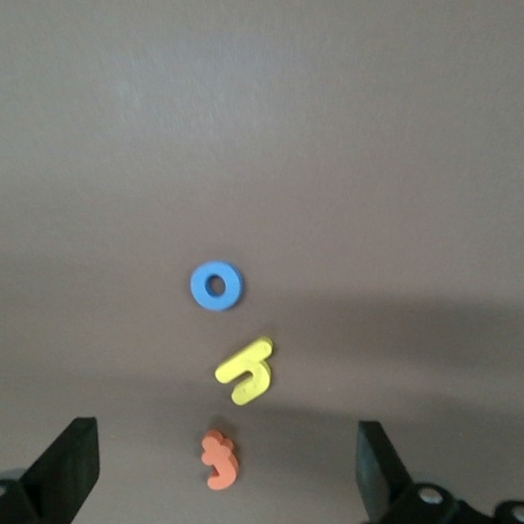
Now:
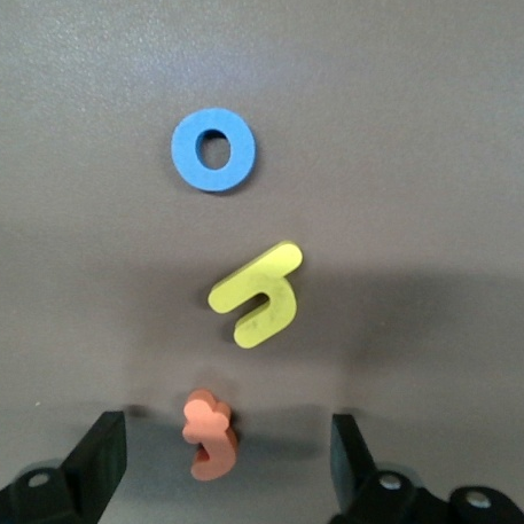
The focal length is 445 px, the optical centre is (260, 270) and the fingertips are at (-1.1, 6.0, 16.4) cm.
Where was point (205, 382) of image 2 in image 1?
[217, 425]
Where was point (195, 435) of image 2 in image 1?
[209, 459]
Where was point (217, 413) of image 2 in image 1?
[223, 446]
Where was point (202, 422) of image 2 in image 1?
[213, 451]
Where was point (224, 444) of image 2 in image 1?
[228, 465]
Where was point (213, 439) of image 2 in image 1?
[221, 462]
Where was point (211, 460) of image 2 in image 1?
[220, 476]
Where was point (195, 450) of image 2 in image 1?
[210, 469]
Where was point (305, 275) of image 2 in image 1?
[277, 357]
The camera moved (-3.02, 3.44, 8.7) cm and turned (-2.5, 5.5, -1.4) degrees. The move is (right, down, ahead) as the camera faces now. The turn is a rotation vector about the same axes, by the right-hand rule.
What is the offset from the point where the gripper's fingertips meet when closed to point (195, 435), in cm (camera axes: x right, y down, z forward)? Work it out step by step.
In image 1: (209, 459)
Lens distortion: small
Corrected for the turn = (209, 459) rotated by (2.5, -5.5, 1.4) degrees = (162, 437)
Shift in x = 162 - 195 = -33 px
Pixels from centre = 162 - 260 = -98 px
Depth = (focal length * move right - pixels from centre * move ahead) / shift = (445 * (-3.02) - (-98) * 8.7) / (-33) = (-1343.9 - (-852.6)) / (-33) = -491.3 / (-33) = 14.9 cm
Right of the camera = (x - centre x) * depth / focal length = (195 - 260) * 14.9 / 445 = -2.2 cm
Down from the camera = (y - centre y) * depth / focal length = (435 - 270) * 14.9 / 445 = 5.5 cm
Offset = (right, down, depth) - fingertips = (-2.2, 5.5, 14.9) - (-1.1, 6.0, 16.4) = (-1.1, -0.5, -1.5) cm
Between the fingers? yes
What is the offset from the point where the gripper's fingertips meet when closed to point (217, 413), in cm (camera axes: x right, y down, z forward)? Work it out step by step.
In image 1: (223, 446)
Lens distortion: small
Corrected for the turn = (223, 446) rotated by (2.5, -5.5, 1.4) degrees = (176, 425)
Shift in x = 176 - 217 = -41 px
Pixels from centre = 176 - 260 = -84 px
Depth = (focal length * move right - pixels from centre * move ahead) / shift = (445 * (-3.02) - (-84) * 8.7) / (-41) = (-1343.9 - (-730.8)) / (-41) = -613.1 / (-41) = 15.0 cm
Right of the camera = (x - centre x) * depth / focal length = (217 - 260) * 15.0 / 445 = -1.4 cm
Down from the camera = (y - centre y) * depth / focal length = (413 - 270) * 15.0 / 445 = 4.8 cm
Offset = (right, down, depth) - fingertips = (-1.4, 4.8, 15.0) - (-1.1, 6.0, 16.4) = (-0.3, -1.2, -1.4) cm
Between the fingers? maybe
